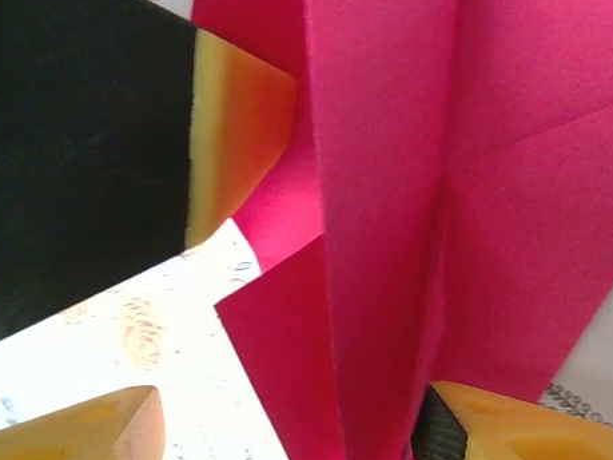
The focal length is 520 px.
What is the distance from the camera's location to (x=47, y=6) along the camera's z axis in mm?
60

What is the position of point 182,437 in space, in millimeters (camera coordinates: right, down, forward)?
(-36, 60, 151)

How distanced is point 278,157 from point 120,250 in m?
0.042

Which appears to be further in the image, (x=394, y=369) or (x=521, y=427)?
(x=394, y=369)

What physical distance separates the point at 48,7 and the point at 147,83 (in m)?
0.015

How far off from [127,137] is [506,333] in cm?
7.9

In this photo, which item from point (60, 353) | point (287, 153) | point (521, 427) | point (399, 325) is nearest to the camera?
point (521, 427)

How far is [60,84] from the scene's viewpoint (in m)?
0.064

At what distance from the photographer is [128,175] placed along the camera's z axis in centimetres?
7.5

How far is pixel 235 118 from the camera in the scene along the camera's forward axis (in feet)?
0.274

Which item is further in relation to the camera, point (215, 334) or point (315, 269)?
point (215, 334)

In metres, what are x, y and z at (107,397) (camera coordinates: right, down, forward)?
(-0.032, 0.027, 0.083)

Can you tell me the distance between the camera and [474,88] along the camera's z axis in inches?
4.01

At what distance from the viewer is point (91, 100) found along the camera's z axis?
67 mm

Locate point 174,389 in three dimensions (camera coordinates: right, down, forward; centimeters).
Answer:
(-3.8, 4.6, 15.1)

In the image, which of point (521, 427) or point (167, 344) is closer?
point (521, 427)

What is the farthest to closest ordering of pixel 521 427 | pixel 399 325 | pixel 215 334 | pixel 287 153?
pixel 215 334
pixel 287 153
pixel 399 325
pixel 521 427

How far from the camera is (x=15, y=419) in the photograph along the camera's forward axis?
0.195m

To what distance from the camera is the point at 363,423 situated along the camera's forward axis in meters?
0.097

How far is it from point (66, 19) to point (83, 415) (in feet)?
0.184

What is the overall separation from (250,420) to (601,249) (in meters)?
0.093

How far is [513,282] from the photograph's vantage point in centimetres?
10.2
